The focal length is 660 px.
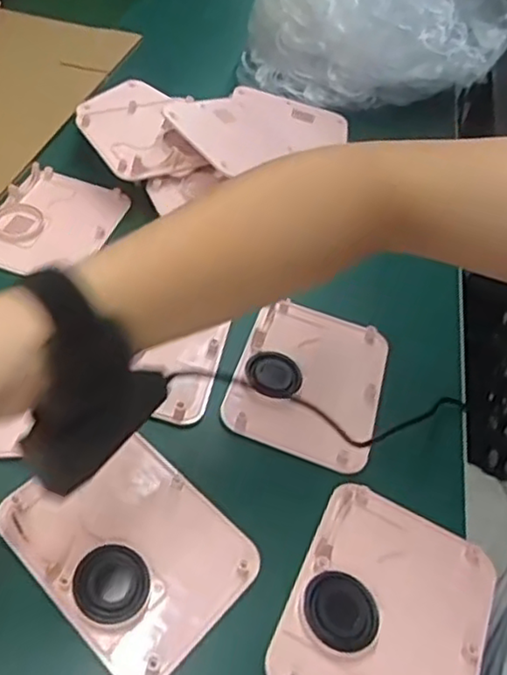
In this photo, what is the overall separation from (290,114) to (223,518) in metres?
0.440

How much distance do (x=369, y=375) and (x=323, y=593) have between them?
15.8 centimetres

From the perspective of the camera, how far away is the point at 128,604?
35.1 cm

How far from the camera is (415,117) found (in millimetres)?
899

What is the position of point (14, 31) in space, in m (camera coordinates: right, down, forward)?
(-0.281, -0.360, 0.715)

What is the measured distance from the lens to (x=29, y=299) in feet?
0.796

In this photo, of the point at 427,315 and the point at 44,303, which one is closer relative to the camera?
the point at 44,303

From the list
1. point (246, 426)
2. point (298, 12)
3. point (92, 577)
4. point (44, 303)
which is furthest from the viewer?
point (298, 12)

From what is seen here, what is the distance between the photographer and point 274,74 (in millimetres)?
741

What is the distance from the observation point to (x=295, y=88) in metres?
0.729

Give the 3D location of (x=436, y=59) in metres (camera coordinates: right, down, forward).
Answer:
(0.188, -0.287, 0.666)

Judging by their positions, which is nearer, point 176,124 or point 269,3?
point 176,124

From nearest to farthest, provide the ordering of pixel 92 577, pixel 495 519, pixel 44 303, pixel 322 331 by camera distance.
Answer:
pixel 44 303, pixel 92 577, pixel 322 331, pixel 495 519

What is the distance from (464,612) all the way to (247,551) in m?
0.118

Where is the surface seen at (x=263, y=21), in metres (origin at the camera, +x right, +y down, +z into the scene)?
(0.012, -0.364, 0.722)

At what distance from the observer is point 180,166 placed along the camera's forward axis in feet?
1.811

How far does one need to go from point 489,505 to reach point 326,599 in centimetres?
24.5

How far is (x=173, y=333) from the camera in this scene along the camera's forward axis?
0.296m

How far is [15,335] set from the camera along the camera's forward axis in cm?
23.8

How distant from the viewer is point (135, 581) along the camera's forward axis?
35.8cm

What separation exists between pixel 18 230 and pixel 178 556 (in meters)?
0.291

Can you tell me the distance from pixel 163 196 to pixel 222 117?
11.1 cm

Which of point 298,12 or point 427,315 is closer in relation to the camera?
point 427,315
